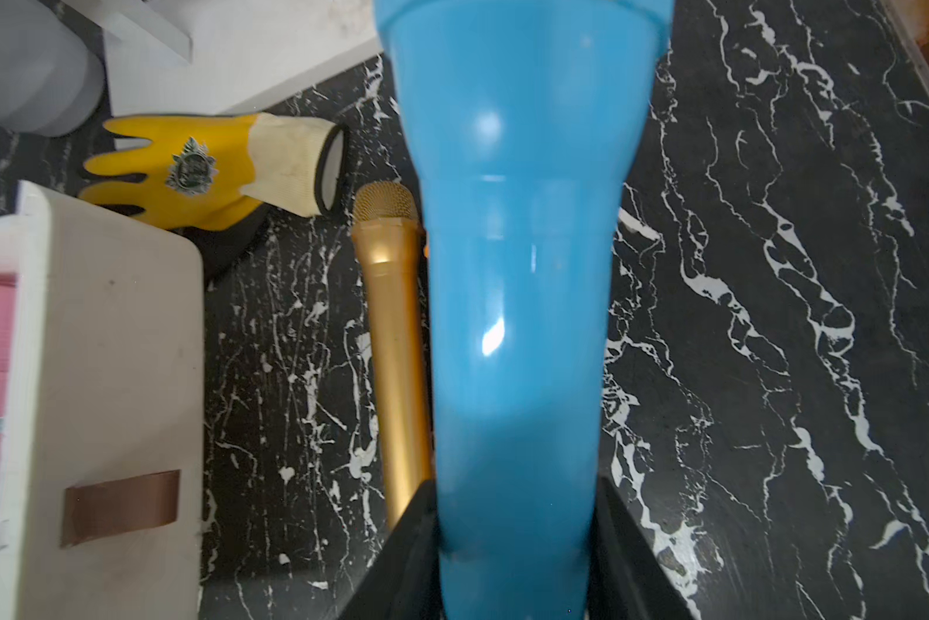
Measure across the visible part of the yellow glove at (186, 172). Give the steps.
Physical size ≈ 20.9 cm
Edge pixels: (96, 174), (343, 170)
Apparent size = √((343 - 96)² + (174 - 170)²) = 247 px
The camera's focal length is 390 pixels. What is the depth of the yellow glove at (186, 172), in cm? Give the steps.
Depth = focal length × physical size / apparent size = 390 × 20.9 / 247 = 33.0 cm
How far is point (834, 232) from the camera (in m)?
0.255
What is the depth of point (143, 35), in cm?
31.8
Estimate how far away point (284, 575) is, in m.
0.268
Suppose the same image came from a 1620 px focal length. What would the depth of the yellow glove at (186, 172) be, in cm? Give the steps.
Depth = focal length × physical size / apparent size = 1620 × 20.9 / 247 = 137.1 cm
